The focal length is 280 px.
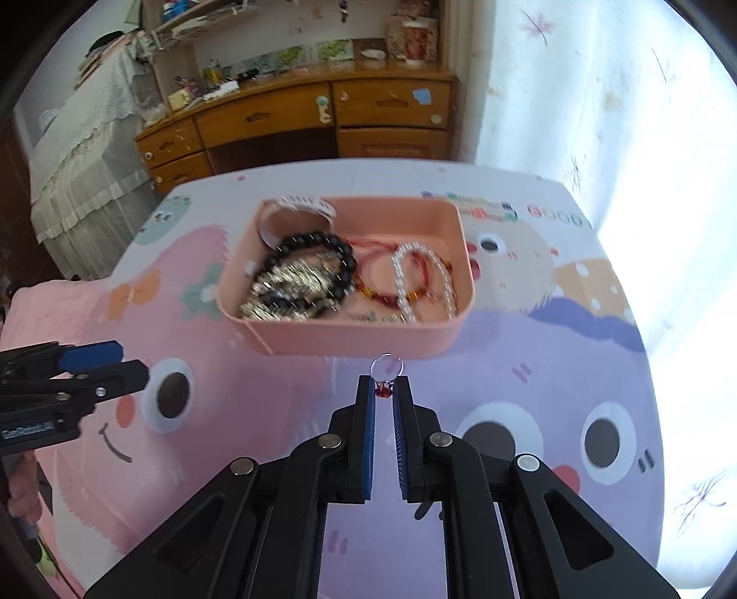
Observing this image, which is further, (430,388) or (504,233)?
(504,233)

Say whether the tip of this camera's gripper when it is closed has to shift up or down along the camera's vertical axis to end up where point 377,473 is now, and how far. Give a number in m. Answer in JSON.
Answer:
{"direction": "down", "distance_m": 0.062}

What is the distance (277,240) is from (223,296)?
0.095m

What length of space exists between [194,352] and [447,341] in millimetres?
209

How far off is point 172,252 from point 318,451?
34.8cm

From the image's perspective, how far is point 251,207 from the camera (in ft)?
1.028

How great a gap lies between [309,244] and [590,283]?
284 mm

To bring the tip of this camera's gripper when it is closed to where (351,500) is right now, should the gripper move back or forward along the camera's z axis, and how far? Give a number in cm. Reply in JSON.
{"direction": "back", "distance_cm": 6.8}

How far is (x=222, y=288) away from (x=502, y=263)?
0.794 ft

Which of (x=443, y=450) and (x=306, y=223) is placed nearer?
(x=443, y=450)

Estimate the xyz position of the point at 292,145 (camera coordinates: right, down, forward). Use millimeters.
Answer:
(-289, -562, 773)

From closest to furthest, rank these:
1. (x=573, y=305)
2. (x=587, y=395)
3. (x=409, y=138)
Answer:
(x=587, y=395)
(x=573, y=305)
(x=409, y=138)

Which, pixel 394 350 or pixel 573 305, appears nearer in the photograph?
pixel 394 350

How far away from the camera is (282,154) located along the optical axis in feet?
2.618

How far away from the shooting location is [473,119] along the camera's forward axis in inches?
18.91

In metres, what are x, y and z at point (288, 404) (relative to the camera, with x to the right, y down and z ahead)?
(-0.065, 0.062, 0.185)

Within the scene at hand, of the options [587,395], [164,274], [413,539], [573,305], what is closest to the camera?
[413,539]

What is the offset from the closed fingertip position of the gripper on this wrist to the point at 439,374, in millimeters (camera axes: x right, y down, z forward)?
(40, 4, 65)

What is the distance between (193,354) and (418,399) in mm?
193

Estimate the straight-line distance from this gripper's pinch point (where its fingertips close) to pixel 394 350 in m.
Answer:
0.062

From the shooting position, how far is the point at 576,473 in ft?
0.475

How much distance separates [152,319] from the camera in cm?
22.8

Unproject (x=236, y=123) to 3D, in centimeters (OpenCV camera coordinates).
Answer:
(-47.2, -63.4, 67.3)

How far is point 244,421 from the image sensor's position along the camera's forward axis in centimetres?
17.7

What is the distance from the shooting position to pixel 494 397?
18.2 cm

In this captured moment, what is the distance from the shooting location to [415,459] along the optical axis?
7.0 centimetres

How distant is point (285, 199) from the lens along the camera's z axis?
0.698 ft
